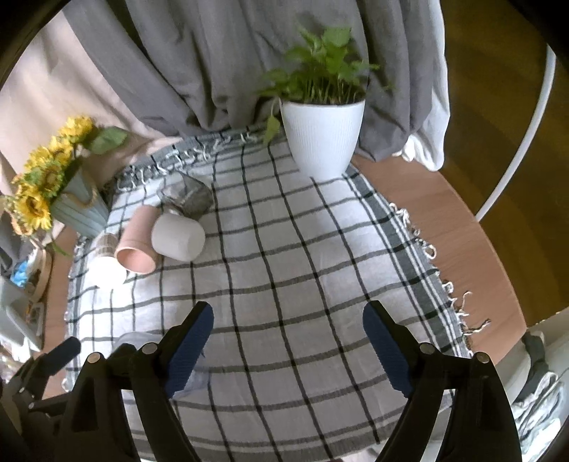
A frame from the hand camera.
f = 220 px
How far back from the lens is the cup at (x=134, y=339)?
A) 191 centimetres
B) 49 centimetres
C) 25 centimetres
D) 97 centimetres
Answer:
C
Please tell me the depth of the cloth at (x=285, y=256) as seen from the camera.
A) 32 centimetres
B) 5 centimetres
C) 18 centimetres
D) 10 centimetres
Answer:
A
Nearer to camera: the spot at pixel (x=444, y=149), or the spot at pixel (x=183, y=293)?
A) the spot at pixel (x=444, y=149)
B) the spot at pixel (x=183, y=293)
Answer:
B
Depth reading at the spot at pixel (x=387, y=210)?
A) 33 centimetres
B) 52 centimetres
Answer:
A
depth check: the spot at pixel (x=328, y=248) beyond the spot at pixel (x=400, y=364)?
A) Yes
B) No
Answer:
A
